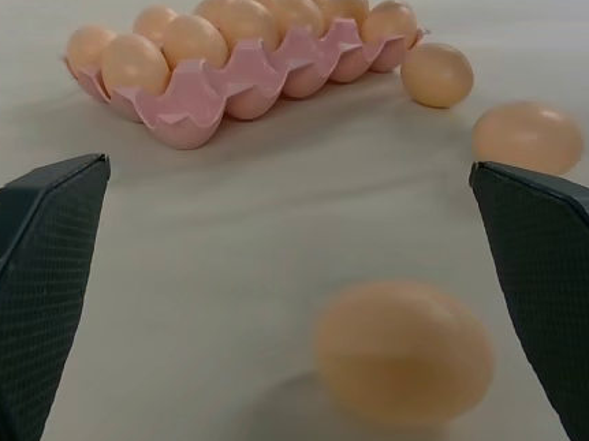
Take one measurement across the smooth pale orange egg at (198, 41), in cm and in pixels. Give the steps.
True size ≈ 3.6 cm
Edges: (164, 41), (224, 41)
Apparent size = 224 - 164 = 60 px
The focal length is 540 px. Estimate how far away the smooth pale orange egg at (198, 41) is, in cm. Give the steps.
Depth = focal length · true size / apparent size = 540 · 3.6 / 60 = 32.4 cm
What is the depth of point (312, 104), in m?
0.348
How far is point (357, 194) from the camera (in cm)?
25.7
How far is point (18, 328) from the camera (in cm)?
6.4
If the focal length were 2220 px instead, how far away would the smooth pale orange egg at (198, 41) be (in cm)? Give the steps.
Depth = focal length · true size / apparent size = 2220 · 3.6 / 60 = 133.2 cm
